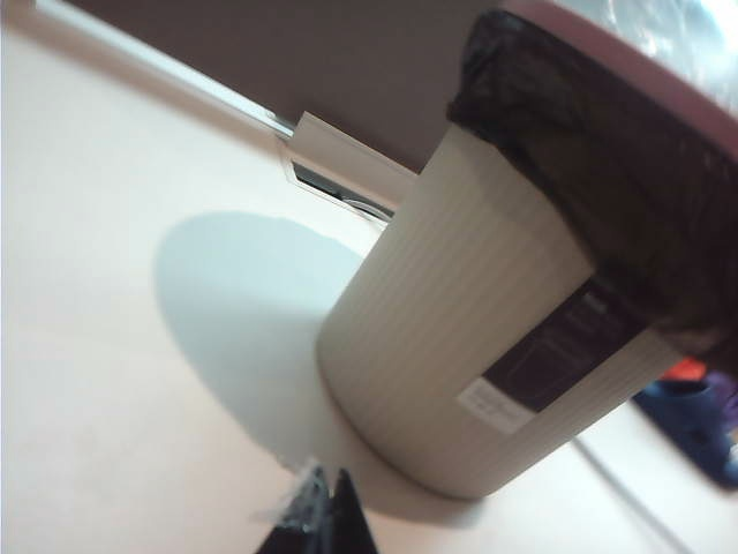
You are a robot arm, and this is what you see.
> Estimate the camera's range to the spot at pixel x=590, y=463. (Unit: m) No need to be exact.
Approximately 0.53 m.
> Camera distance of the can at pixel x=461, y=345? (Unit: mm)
295 mm.
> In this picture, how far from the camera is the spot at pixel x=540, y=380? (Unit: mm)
Roughly 288 mm.
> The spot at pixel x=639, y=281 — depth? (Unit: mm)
That's 240 mm.
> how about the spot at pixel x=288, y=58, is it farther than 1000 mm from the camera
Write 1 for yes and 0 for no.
0
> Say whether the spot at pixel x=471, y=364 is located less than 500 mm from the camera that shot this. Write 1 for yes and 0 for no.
1
